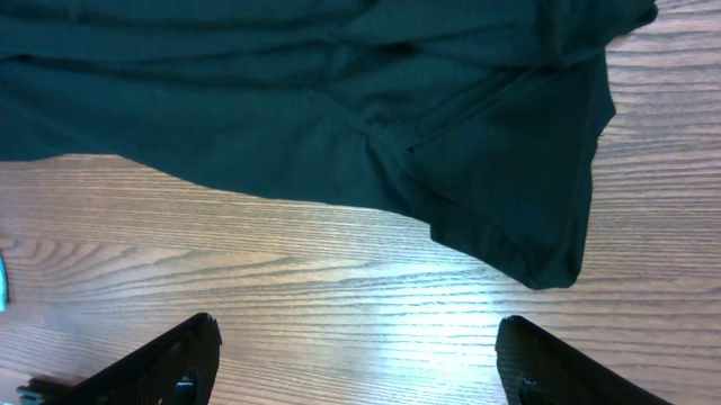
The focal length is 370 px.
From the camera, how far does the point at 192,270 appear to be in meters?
0.360

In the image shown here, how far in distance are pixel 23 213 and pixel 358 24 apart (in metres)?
0.440

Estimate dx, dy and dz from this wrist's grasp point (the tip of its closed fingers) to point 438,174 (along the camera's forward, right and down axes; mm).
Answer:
(163, 57, -53)

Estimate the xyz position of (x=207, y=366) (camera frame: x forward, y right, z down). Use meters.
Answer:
(0.089, -0.037, 0.041)

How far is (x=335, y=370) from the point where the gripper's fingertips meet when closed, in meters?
0.277

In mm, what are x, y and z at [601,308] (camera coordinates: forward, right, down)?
(256, 172, 76)

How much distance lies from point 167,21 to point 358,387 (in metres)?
0.353

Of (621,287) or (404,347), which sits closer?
(621,287)

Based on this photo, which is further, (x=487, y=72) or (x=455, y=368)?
(x=455, y=368)

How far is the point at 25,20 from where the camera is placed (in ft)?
1.028

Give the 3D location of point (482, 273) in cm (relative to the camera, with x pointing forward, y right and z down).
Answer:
(27.5, 9.5, 5.5)

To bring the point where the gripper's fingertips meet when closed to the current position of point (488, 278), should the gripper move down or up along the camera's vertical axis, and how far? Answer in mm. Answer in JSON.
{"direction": "down", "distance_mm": 24}

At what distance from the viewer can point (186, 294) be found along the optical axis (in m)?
0.371

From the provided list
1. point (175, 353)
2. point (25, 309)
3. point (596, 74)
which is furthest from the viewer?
point (25, 309)

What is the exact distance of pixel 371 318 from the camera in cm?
31.4

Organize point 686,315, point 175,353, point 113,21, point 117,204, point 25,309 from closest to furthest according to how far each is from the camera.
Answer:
1. point 175,353
2. point 686,315
3. point 113,21
4. point 117,204
5. point 25,309

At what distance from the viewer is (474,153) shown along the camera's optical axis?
24.8cm

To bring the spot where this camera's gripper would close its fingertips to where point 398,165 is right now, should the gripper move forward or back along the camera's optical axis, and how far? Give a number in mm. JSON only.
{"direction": "forward", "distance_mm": 170}

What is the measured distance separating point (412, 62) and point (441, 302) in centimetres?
18.2

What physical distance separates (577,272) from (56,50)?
45.4cm

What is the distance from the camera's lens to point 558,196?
0.233 meters

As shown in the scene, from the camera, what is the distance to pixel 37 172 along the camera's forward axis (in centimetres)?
38.7

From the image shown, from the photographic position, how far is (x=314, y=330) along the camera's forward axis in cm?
33.6

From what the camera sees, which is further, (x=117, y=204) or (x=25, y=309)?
(x=25, y=309)

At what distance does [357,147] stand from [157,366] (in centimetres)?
21.7

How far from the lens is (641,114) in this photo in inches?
8.63

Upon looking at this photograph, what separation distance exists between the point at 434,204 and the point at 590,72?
0.125 metres
